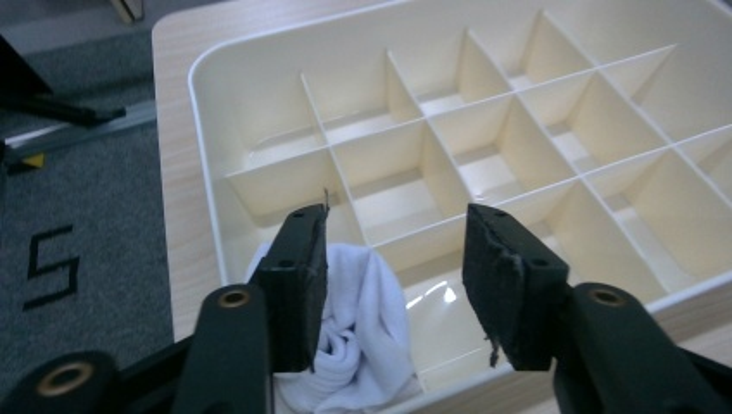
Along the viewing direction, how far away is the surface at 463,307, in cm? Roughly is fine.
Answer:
Estimated at 21 cm.
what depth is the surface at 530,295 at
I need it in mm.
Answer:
70 mm from the camera.
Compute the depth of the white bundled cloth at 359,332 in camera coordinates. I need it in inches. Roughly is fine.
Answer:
The depth is 6 in.
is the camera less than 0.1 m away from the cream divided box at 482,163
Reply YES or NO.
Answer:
NO
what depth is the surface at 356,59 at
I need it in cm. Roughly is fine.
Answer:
Estimated at 24 cm.
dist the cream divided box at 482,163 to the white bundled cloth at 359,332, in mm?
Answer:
About 154 mm apart.
